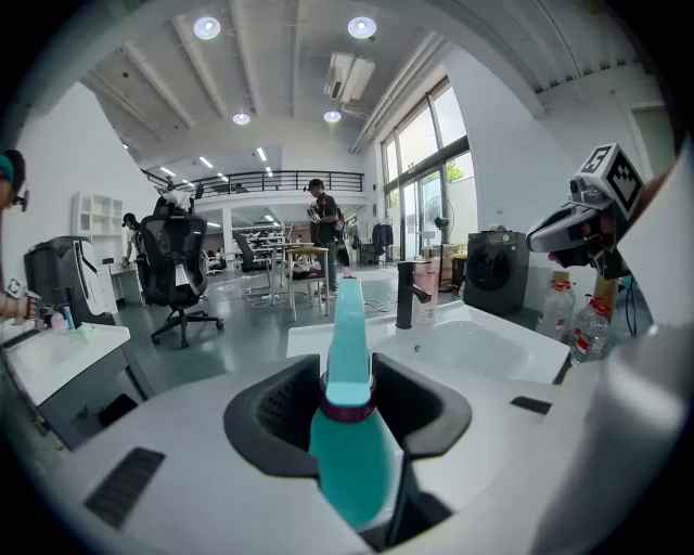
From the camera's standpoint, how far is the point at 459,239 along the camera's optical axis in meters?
2.997

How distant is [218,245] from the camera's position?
622.2cm

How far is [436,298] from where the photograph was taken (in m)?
0.451

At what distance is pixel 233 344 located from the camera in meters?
1.140

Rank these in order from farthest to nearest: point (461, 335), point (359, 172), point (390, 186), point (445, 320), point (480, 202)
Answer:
point (359, 172) > point (390, 186) > point (480, 202) > point (445, 320) > point (461, 335)

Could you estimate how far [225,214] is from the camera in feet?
16.486

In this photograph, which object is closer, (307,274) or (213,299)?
(307,274)

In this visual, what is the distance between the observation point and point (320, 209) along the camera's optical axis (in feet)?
6.682

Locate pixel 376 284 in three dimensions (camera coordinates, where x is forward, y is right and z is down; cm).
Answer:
(304.8, 55.7, 17.4)

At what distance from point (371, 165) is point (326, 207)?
507.1cm

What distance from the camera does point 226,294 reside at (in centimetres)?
251.8

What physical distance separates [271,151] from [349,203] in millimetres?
4104

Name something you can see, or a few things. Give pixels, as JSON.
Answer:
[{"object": "spray bottle", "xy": [349, 465]}]

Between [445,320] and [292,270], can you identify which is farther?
[292,270]

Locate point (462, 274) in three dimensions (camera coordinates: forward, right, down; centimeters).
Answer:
(233.5, 185.5, -0.8)

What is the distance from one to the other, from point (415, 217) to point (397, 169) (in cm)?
182.3

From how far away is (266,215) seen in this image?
6.697 m

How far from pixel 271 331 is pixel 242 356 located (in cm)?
39.3
